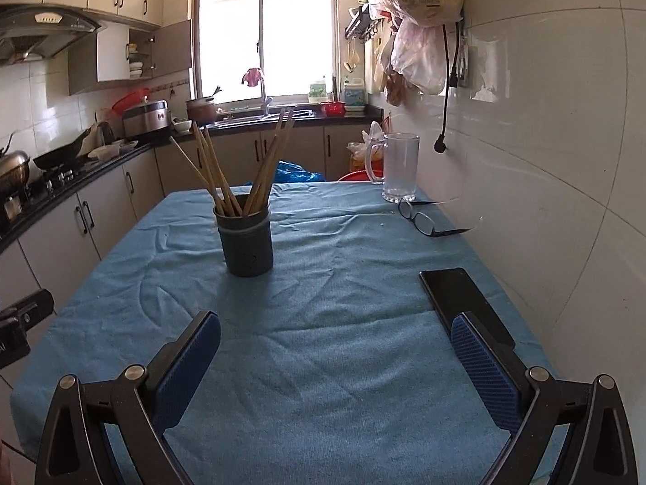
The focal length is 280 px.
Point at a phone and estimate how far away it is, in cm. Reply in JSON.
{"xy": [453, 292], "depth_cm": 34.9}
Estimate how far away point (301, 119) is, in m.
1.505
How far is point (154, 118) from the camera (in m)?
1.382
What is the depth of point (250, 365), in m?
0.262
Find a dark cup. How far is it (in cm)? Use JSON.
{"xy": [245, 236], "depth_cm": 36.4}
